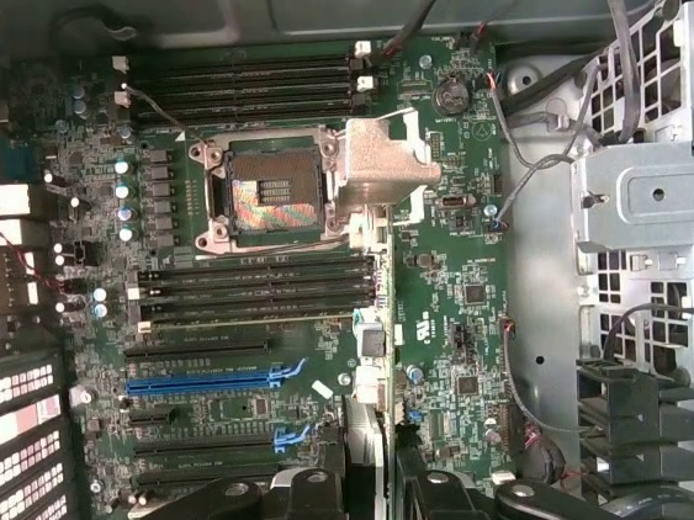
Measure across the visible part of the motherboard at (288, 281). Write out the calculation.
Real size ≈ 28.5 cm
Edge pixels: (56, 299), (504, 266)
Size in the image = sqrt((504 - 56)^2 + (299 - 266)^2) = 449 px
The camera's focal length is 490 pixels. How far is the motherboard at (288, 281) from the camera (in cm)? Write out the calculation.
Distance from the camera = focal length * real size / size in the image = 490 * 28.5 / 449 = 31.1 cm
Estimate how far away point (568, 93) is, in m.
0.322
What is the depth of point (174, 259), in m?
0.304
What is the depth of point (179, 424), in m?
0.310
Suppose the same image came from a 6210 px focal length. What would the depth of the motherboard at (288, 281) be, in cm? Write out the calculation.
Distance from the camera = focal length * real size / size in the image = 6210 * 28.5 / 449 = 394.2 cm
